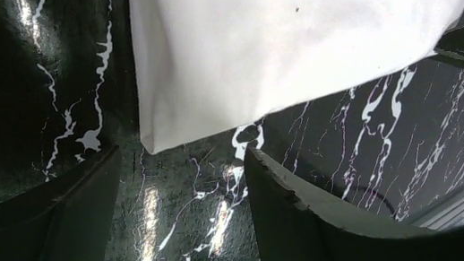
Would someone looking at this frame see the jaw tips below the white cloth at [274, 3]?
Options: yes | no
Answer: yes
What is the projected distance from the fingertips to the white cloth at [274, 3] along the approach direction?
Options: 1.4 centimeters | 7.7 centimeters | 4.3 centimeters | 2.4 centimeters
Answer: 4.3 centimeters
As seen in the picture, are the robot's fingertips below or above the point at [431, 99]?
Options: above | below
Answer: below
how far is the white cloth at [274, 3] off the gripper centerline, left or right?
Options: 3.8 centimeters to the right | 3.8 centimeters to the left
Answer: 3.8 centimeters to the right
